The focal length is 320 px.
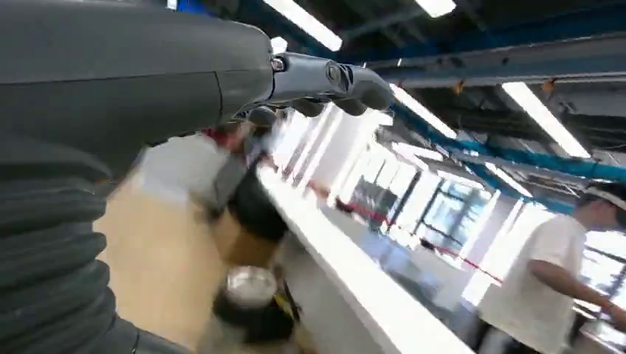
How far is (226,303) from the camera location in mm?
556

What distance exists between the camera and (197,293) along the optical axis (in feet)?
2.382

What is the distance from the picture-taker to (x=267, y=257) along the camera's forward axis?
3.333 feet

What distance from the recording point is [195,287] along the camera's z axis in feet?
2.465

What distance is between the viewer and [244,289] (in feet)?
1.853

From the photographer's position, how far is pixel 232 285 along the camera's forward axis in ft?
1.839
